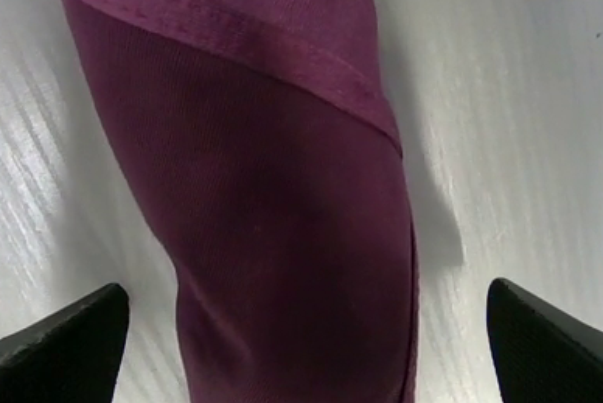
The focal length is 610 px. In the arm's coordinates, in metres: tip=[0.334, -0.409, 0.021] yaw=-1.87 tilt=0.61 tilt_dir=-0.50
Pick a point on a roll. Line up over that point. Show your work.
Roll: pixel (271, 221)
Going straight down, the gripper lands at: (301, 282)
Gap right in the image ≈ -0.009 m
Gap up in the image ≈ 0.026 m
Image right, in the arm's axes = (cos(yaw), sin(yaw)) = (cos(-1.87), sin(-1.87)) = (-0.295, -0.956)
Image up, in the arm's axes = (-sin(yaw), cos(yaw)) = (0.956, -0.295)
Move = gap right · image right + gap up · image up = -0.009 · (-0.295, -0.956) + 0.026 · (0.956, -0.295) = (0.028, 0.001) m
Target = tip + move = (0.334, -0.409) + (0.028, 0.001) = (0.362, -0.408) m
Distance to move = √(0.028² + 0.001²) = 0.028 m
Already lined up (within 0.02 m)? 0.028 ≥ 0.02, so no
